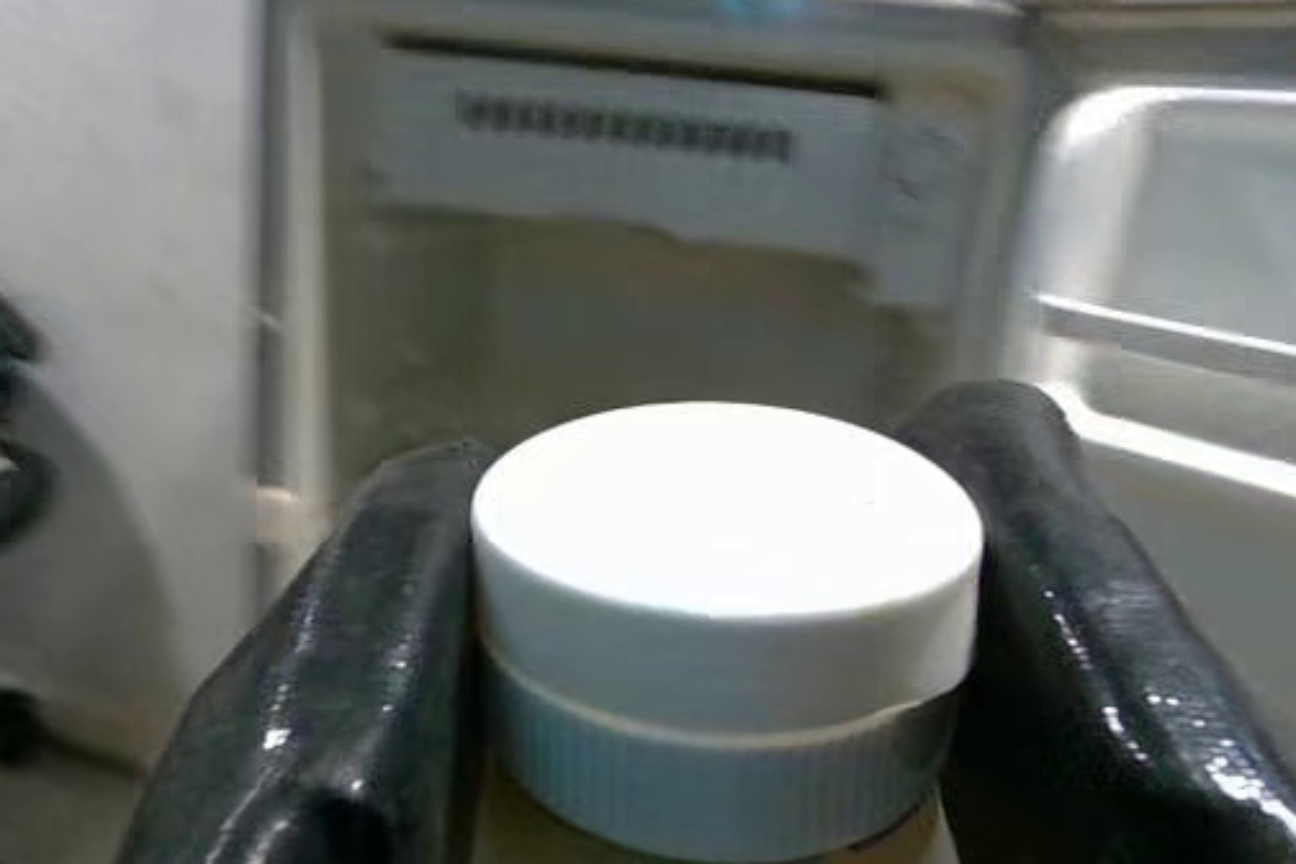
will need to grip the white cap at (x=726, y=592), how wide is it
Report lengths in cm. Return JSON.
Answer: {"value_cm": 3.2}
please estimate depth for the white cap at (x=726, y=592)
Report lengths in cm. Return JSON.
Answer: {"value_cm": 6.1}
